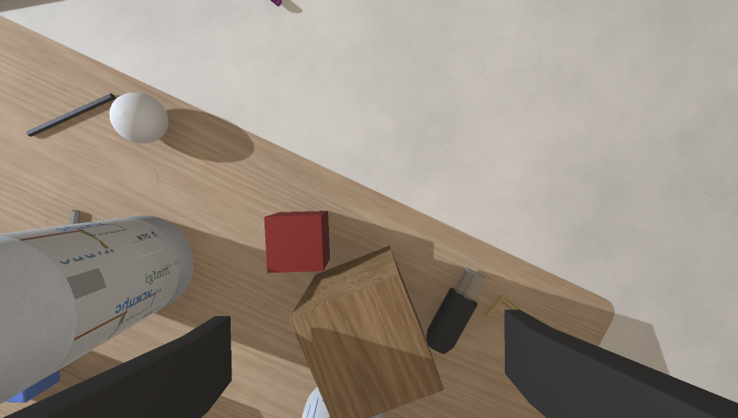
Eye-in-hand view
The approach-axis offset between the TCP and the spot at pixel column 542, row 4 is 7 cm.
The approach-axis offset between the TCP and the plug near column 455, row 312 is 7 cm.
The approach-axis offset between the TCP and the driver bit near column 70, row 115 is 7 cm.
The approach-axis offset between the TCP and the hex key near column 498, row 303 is 8 cm.
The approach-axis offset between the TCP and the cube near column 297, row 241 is 5 cm.
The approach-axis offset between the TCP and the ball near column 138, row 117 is 5 cm.
